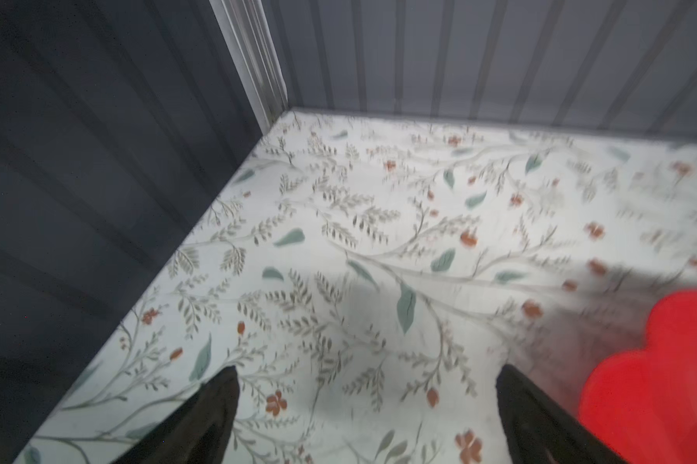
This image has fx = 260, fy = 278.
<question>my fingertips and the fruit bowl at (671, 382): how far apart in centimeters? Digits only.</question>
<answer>18.3</answer>
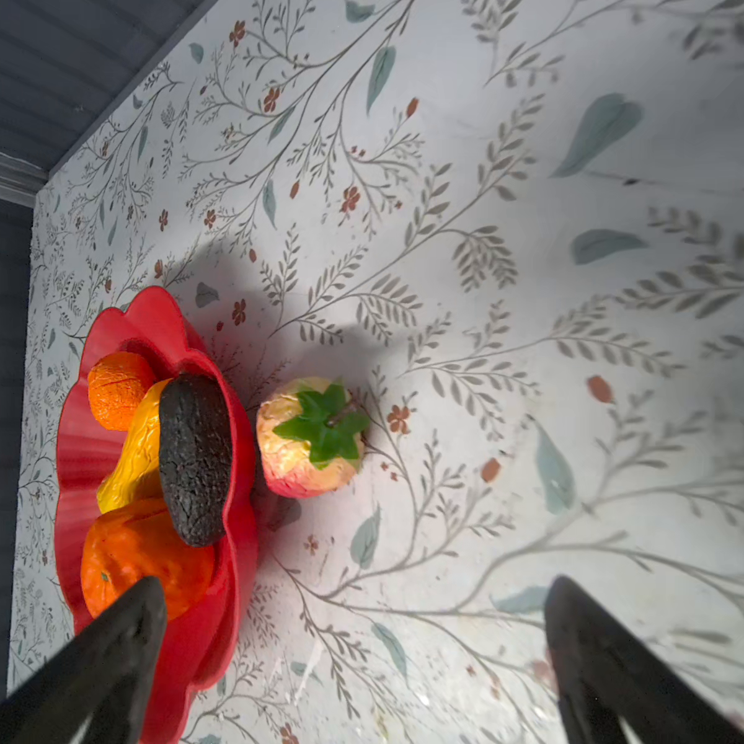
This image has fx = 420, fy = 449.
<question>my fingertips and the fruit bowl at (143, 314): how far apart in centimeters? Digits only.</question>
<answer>24.1</answer>
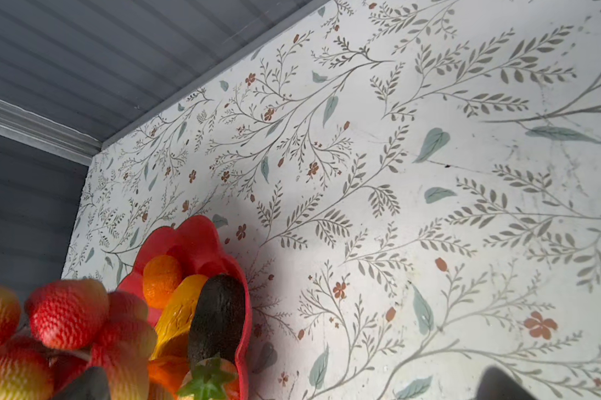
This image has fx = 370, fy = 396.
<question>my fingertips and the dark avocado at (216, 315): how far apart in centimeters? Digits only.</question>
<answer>24.5</answer>
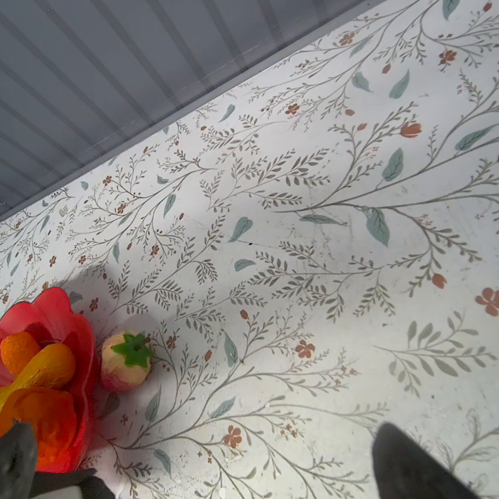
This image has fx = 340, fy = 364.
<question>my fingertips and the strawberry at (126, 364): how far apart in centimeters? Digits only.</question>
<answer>23.7</answer>
